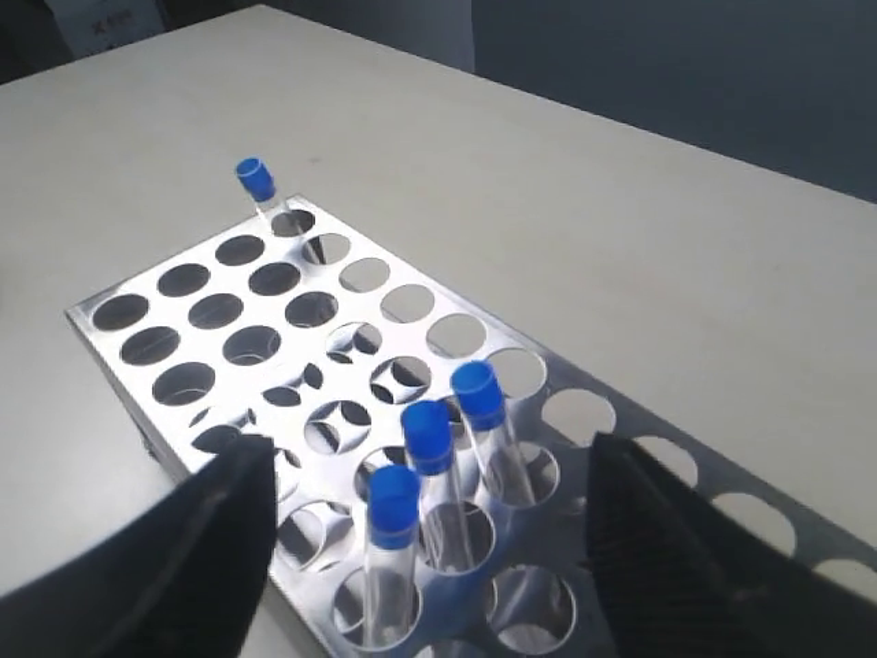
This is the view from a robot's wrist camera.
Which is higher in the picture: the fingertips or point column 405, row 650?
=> the fingertips
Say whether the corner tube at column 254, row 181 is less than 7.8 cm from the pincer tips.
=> no
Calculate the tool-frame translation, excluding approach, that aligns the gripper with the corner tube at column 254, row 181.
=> left 7.1 cm, then up 2.2 cm
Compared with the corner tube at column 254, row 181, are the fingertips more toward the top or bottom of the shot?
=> bottom
